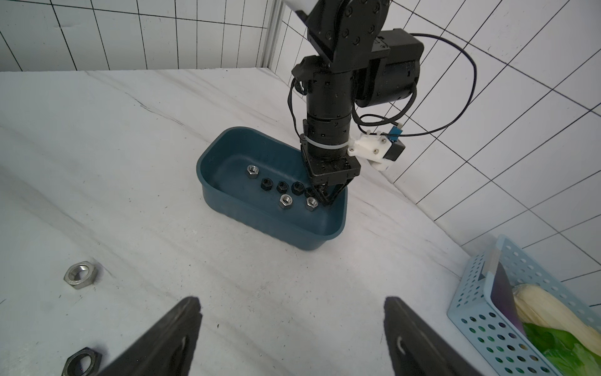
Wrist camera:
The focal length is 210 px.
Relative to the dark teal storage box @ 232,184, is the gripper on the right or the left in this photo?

Right.

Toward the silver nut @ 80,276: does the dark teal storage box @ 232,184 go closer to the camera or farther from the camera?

Closer.

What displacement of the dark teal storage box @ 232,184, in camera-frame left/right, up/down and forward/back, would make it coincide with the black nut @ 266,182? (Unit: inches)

Right: 2.3 in, up: 0.2 in, forward: 0.9 in.

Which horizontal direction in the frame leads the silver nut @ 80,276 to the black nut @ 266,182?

Right.

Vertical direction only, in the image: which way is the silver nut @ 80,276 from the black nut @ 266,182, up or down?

Down.

